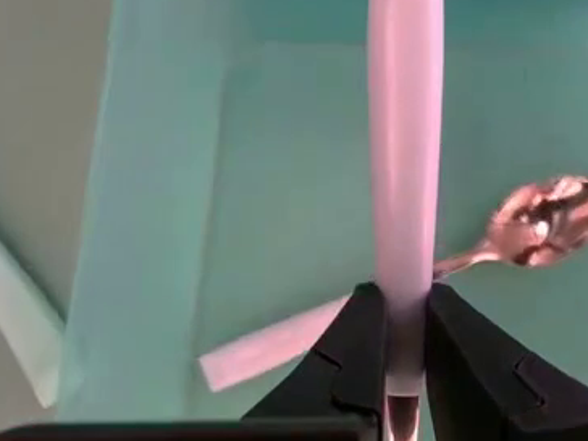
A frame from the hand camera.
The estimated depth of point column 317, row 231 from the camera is 0.210 m.
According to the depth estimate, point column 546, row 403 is 0.057 m from the camera.
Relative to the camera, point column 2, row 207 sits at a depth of 0.242 m.
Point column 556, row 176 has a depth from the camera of 0.193 m.
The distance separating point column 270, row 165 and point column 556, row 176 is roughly 0.113 m.
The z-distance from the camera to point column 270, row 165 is 0.219 m.
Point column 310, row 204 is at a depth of 0.212 m.
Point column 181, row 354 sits 0.213 m from the camera.
